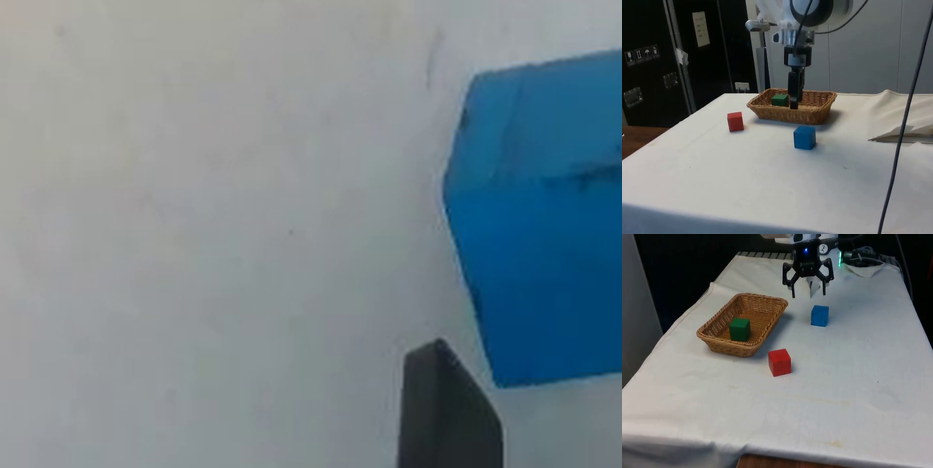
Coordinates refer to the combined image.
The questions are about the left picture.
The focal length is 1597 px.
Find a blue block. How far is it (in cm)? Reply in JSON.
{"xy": [589, 204], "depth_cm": 31.0}
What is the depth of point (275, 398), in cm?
41.4
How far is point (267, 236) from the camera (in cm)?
38.3
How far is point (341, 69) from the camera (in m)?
0.353
